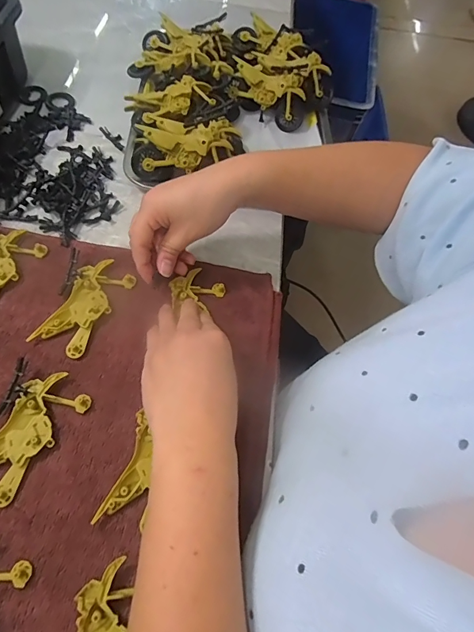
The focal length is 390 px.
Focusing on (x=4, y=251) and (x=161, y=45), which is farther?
(x=161, y=45)

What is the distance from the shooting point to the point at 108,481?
0.314 m

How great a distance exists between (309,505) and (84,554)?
17.2cm

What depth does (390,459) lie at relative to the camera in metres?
0.228

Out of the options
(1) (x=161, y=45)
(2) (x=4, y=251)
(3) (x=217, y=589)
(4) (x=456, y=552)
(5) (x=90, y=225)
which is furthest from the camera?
(1) (x=161, y=45)

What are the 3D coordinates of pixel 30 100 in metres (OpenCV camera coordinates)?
(-0.289, -0.302, 0.502)

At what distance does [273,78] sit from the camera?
19.71 inches

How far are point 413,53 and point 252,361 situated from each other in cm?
260.8

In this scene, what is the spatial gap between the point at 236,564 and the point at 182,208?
0.254 meters

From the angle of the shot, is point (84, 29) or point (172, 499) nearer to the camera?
point (172, 499)

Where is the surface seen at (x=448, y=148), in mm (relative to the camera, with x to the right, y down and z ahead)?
(194, -156, 367)

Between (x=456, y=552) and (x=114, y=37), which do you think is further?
(x=114, y=37)

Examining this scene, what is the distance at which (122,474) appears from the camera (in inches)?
12.29

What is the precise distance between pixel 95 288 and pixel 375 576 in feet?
1.005

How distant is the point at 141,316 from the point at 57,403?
0.108 metres

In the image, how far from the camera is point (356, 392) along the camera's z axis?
10.62 inches

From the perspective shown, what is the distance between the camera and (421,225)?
353 mm

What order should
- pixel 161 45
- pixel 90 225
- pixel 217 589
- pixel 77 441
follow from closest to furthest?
pixel 217 589, pixel 77 441, pixel 90 225, pixel 161 45

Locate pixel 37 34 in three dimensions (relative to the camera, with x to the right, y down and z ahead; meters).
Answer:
(-0.331, -0.466, 0.586)

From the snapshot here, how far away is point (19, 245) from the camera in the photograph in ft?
1.256

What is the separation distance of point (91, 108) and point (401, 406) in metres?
0.527

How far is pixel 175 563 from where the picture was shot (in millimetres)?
220

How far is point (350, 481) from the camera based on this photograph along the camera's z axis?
0.775 ft
